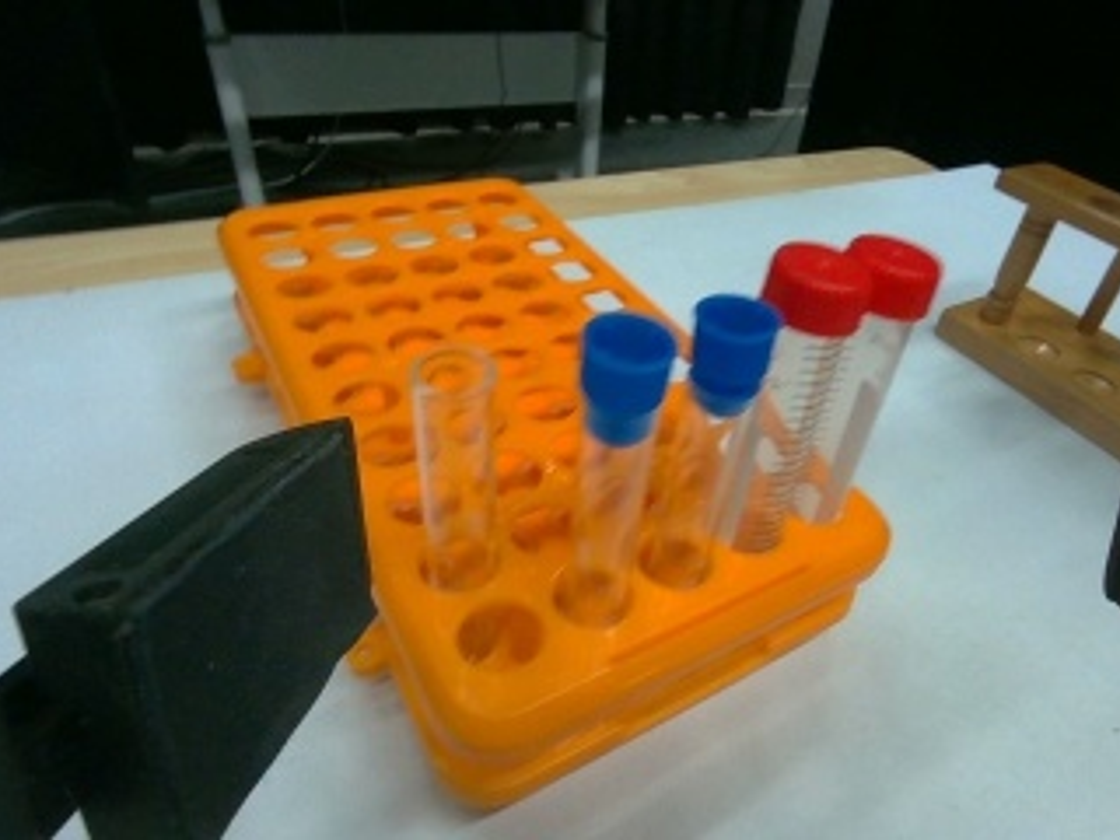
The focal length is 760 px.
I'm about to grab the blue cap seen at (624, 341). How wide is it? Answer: Approximately 0.5 inches
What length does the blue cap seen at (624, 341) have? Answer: Approximately 0.9 inches
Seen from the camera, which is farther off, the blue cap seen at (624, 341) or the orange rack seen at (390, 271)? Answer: The orange rack
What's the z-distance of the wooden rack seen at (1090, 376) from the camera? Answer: Approximately 13.5 inches
